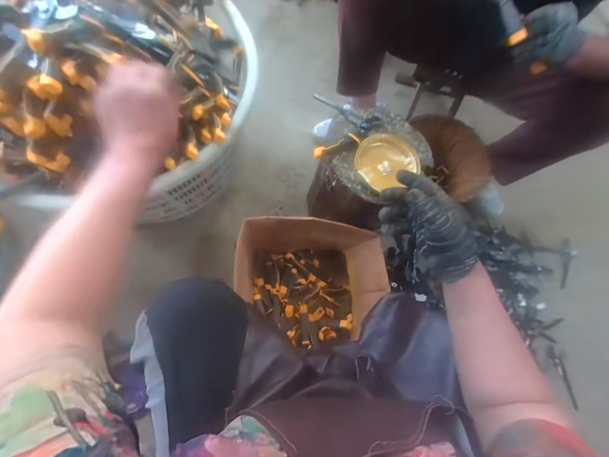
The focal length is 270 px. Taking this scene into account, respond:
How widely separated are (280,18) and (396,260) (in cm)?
116.9

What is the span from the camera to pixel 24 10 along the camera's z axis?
1.247 ft

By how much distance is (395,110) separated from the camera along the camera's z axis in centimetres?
105.9

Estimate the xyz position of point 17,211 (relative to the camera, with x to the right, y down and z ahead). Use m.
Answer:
(-0.508, -0.030, 0.482)

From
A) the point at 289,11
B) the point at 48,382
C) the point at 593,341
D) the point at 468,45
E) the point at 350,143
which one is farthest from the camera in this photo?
the point at 289,11

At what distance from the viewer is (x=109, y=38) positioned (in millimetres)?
414

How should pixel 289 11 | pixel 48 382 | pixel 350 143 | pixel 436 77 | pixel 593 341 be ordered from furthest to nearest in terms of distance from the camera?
1. pixel 289 11
2. pixel 593 341
3. pixel 436 77
4. pixel 350 143
5. pixel 48 382

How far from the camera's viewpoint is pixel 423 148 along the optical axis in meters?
0.574

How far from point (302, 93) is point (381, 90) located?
341 mm

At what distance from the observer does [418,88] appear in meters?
0.922

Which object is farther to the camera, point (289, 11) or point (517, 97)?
point (289, 11)

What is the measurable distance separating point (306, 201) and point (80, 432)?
0.738 meters

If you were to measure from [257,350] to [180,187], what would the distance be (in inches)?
15.37

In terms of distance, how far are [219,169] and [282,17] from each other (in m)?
0.929

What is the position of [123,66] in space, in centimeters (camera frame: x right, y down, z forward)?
(-21.1, -18.8, 31.6)

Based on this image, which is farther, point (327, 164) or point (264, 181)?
point (264, 181)

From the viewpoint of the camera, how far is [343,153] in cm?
54.4

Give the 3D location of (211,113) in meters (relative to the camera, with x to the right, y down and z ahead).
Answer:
(-0.187, -0.231, 0.548)

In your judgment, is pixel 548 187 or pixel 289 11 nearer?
pixel 548 187

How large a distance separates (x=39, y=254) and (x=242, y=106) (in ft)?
1.508

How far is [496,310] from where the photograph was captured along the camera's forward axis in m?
0.343

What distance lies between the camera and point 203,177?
642 mm

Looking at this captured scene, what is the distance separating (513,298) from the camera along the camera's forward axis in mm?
769
